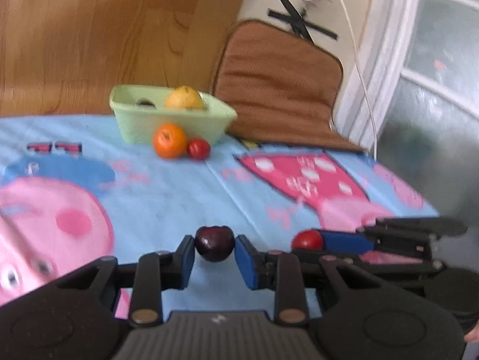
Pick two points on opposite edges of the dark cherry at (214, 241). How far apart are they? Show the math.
Physical span ≈ 2.3 cm
Edges: (214, 226), (214, 262)
Span in pixels = 262 − 226 = 36 px
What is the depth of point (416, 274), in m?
0.104
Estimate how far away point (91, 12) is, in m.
0.306
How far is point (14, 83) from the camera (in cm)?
31.7
